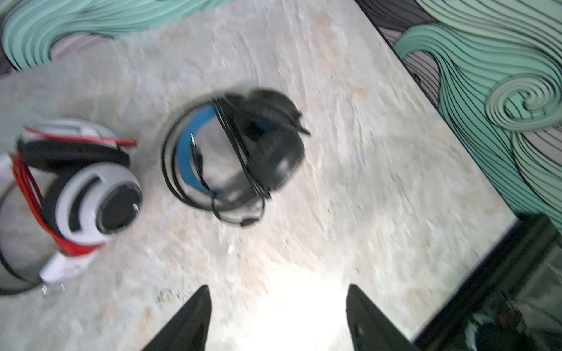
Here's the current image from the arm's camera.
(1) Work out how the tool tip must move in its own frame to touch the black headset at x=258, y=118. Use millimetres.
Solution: 23 mm left, 34 mm up, 231 mm forward.
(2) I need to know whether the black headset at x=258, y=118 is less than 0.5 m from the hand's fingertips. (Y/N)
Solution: Y.
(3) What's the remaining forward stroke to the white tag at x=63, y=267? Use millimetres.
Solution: ~108 mm.
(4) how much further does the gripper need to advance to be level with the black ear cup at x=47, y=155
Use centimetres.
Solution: ~15.2 cm.
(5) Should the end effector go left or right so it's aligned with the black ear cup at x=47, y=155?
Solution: Left.
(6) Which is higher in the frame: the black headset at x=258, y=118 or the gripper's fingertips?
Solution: The black headset at x=258, y=118.
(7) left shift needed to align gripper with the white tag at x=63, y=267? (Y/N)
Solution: Y.
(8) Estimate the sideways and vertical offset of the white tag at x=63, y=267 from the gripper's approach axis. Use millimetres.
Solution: 253 mm left, 104 mm down.
